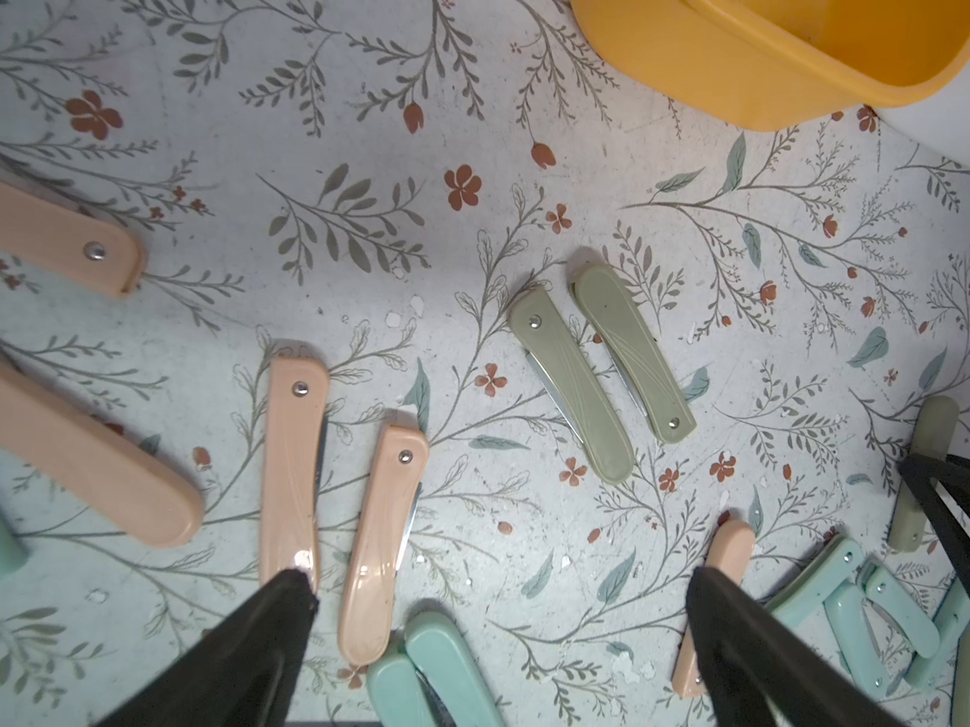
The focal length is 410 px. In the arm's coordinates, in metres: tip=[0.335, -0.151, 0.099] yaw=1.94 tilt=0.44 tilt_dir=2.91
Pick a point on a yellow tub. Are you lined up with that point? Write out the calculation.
Yellow tub: pixel (765, 64)
Where the gripper would land: (456, 452)
Error right in the image ≈ 0.103 m
Error up in the image ≈ 0.140 m
Image right, in the arm's axes = (cos(yaw), sin(yaw)) = (cos(1.94), sin(1.94)) = (-0.361, 0.933)
Image up, in the arm's axes = (-sin(yaw), cos(yaw)) = (-0.933, -0.361)
Move = error right * image right + error up * image up = 0.103 * (-0.361, 0.933) + 0.140 * (-0.933, -0.361) = (-0.168, 0.046) m
New position = tip + move = (0.335, -0.151) + (-0.168, 0.046) = (0.167, -0.105) m
Distance to move = sqrt((-0.168)^2 + 0.046^2) = 0.174 m
Lined up (within 0.02 m)? 0.174 >= 0.02, so no
